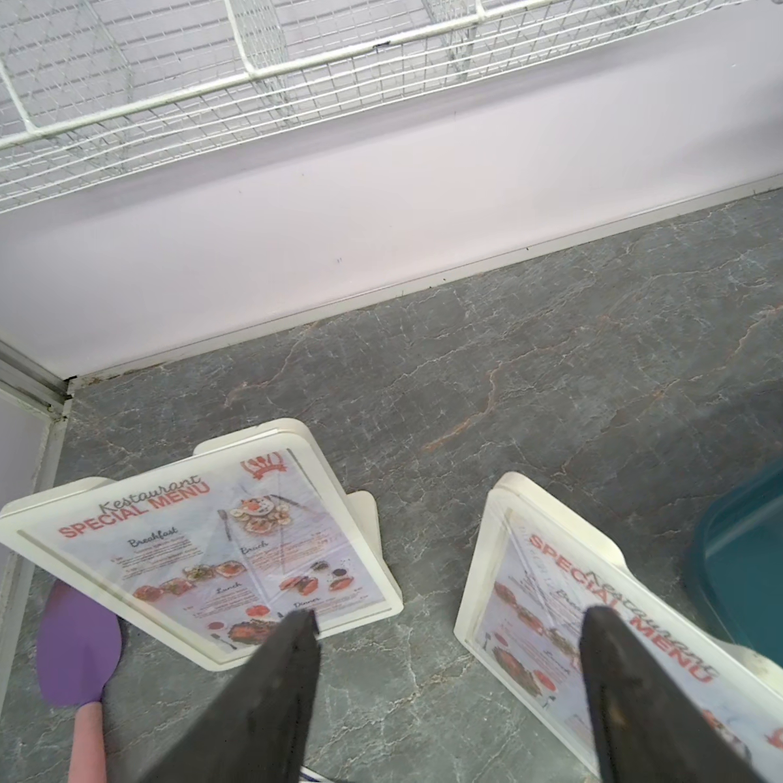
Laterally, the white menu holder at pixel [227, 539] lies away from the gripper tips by 12.8 centimetres to the left.
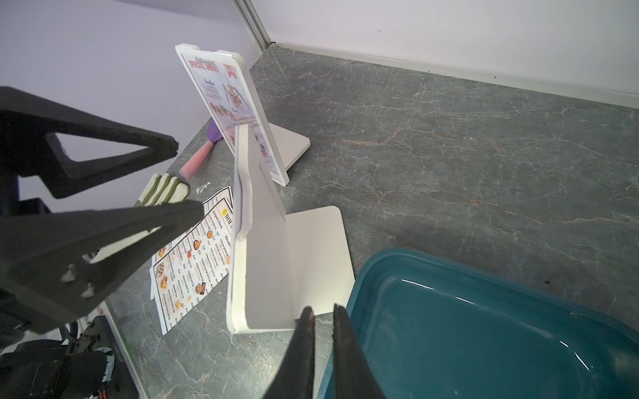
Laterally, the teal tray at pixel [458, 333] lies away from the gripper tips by 15.6 centimetres to the right.
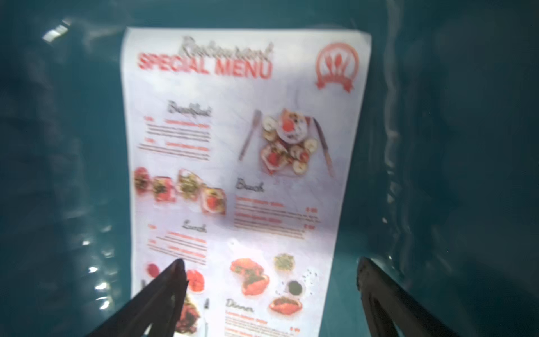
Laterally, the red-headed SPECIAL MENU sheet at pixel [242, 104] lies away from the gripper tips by 1.6 centimetres to the left.
